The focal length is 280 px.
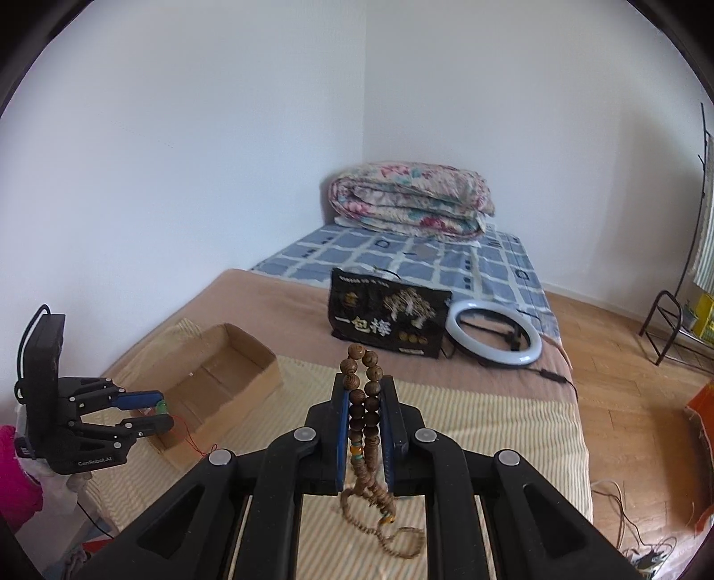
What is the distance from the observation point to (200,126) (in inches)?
20.52

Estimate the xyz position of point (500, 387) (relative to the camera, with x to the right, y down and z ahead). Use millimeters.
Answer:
(272, 150, 465)

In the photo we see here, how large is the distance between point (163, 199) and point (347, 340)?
0.573 m

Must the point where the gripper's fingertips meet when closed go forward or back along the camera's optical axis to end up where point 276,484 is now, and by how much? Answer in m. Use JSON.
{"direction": "back", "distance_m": 0.076}

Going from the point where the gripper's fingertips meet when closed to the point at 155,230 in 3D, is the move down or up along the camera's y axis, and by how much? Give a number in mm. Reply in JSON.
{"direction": "up", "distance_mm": 231}

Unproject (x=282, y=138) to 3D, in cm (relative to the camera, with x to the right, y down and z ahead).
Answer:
(-28.4, -63.6, 84.9)

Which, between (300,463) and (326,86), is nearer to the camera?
(300,463)

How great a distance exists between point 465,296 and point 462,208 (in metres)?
0.497

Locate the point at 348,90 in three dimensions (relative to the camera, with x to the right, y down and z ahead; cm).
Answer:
(-5.7, -118.9, 113.7)

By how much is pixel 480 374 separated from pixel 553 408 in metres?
0.172

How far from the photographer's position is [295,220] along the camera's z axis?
42.97 inches

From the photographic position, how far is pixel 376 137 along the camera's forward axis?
1.437 m

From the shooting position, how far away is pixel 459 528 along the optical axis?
0.130ft

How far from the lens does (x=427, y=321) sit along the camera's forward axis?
50.3 centimetres

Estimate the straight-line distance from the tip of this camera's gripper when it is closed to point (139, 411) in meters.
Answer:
0.261

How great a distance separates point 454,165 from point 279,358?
57.20 inches

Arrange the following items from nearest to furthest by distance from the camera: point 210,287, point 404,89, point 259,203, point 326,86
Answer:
point 210,287 < point 259,203 < point 326,86 < point 404,89

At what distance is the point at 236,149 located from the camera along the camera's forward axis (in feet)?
2.228

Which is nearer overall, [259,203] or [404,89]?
[259,203]

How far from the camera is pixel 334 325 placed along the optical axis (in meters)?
0.569

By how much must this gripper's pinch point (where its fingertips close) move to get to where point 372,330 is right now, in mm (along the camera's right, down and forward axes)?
(27, 5, 416)

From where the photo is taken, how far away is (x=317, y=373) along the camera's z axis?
492 mm

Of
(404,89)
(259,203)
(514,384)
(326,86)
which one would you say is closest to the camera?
(514,384)

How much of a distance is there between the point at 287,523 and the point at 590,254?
1978 mm

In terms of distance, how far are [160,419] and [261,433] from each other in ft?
0.679

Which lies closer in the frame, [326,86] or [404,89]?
[326,86]

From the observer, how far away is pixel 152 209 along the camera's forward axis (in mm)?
490
